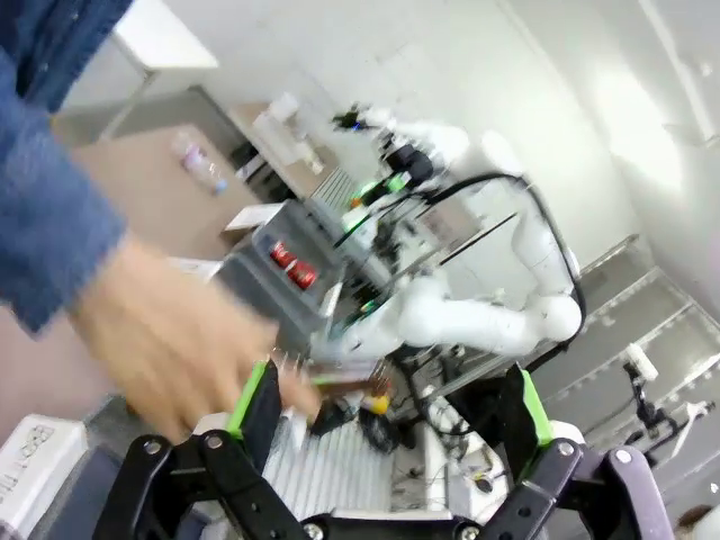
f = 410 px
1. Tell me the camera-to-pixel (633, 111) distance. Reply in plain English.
I'd estimate 2.24 metres.
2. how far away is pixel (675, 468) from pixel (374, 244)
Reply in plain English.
Best guess: 2.42 metres.
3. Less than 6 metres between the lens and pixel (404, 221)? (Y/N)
Y
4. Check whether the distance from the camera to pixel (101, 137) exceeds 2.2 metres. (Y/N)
N
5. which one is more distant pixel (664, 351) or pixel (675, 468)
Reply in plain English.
My answer is pixel (664, 351).
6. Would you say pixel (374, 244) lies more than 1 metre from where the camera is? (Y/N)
Y
